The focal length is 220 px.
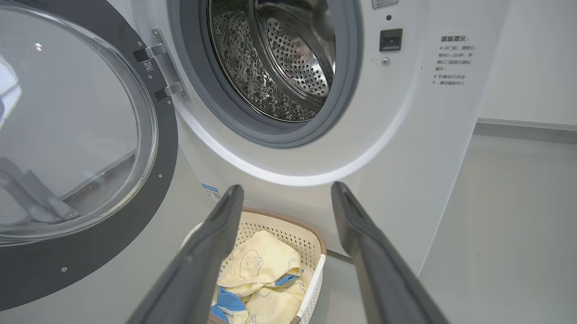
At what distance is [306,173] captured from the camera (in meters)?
0.412

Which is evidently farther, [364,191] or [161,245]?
[161,245]

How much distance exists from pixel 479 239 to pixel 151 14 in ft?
2.606

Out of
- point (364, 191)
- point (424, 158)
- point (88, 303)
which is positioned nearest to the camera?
point (424, 158)

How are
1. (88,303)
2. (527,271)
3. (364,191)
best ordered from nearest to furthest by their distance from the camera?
(364,191)
(527,271)
(88,303)

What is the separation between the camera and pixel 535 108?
64.1 centimetres

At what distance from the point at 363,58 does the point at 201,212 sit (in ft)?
2.171

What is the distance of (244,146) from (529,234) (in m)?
0.663

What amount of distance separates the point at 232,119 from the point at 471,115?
0.354 meters

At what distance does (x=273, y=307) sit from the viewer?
1.259 feet

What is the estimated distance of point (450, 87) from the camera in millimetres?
209

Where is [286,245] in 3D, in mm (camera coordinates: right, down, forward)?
(-1, 185, 482)

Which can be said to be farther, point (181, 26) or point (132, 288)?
point (132, 288)

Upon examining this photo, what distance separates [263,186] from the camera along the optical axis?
48.0cm

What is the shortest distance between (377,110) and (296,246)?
34.4 centimetres

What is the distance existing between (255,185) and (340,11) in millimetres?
357

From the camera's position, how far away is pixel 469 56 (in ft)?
0.619

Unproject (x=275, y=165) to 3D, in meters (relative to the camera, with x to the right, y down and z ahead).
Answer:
(-0.022, 0.011, 0.449)

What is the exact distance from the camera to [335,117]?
0.311 metres

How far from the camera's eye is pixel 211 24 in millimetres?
403

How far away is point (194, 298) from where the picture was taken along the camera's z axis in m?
0.058

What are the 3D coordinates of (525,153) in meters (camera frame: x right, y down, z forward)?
(0.749, -0.021, 0.666)

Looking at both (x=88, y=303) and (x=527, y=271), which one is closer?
(x=527, y=271)
